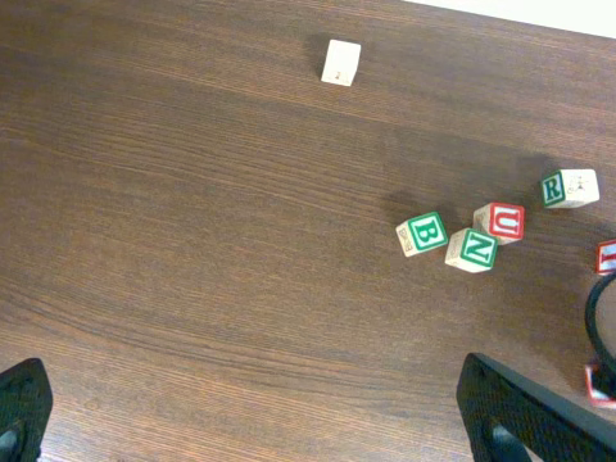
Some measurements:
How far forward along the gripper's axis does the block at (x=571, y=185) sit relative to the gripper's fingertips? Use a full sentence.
The gripper's remaining advance to be level with the block at (x=571, y=185) is 28.6 cm.
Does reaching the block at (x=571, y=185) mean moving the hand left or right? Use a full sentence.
To line up with the block at (x=571, y=185), the gripper must shift right.
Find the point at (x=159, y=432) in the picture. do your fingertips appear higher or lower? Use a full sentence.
In the picture, the fingertips appear higher than the point at (x=159, y=432).
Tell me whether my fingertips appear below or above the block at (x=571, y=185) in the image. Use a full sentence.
The fingertips appear below the block at (x=571, y=185) in the image.
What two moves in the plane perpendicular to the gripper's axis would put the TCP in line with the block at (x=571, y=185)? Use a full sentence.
To line the gripper up with the block at (x=571, y=185) in its own frame, it should move 28.6 cm right and 5.5 cm down.
